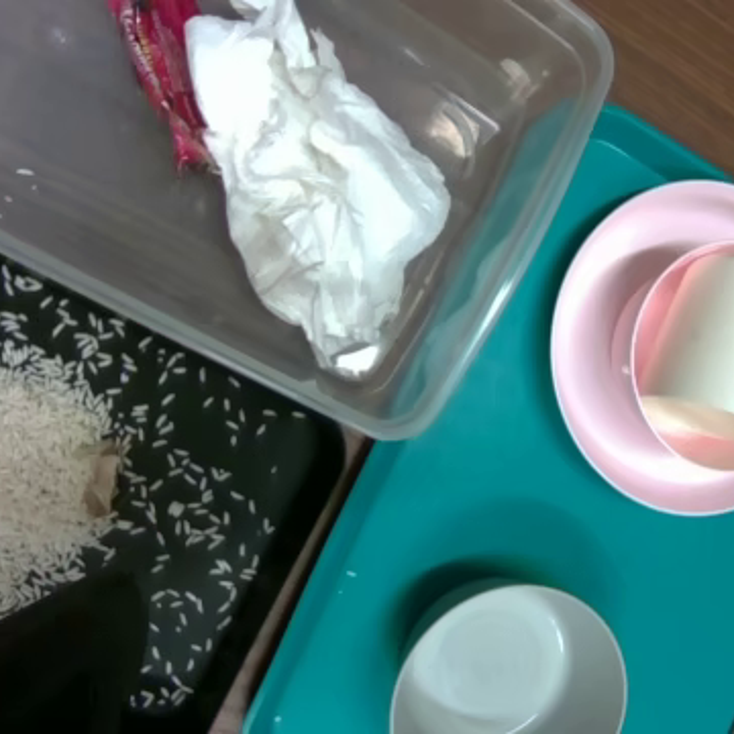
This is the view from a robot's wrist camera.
<question>How far are the gripper fingertips from the white bowl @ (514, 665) in mm? Answer in a sentence.</question>
<answer>The distance separating the white bowl from the fingertips is 303 mm.</answer>
<question>Within 40 mm, is the end effector aimed at the tissue?</question>
<answer>no</answer>
<question>What distance lies between the pink dish @ (688, 215) and the tips of the gripper in mm? Answer in a sentence.</question>
<answer>The Euclidean distance from the gripper fingertips to the pink dish @ (688, 215) is 333 mm.</answer>
<question>For alignment with the red wrapper, how much vertical motion in the tool frame does the gripper need in mm? Answer in a sentence.</question>
<answer>In the wrist camera image, the vertical offset of the red wrapper from the gripper's pointing line is 64 mm up.</answer>
<question>lateral offset of the red wrapper from the end effector's fingertips. Report lengths in mm. Answer in a sentence.</question>
<answer>Measured sideways from the fingers, the position of the red wrapper is 130 mm left.</answer>
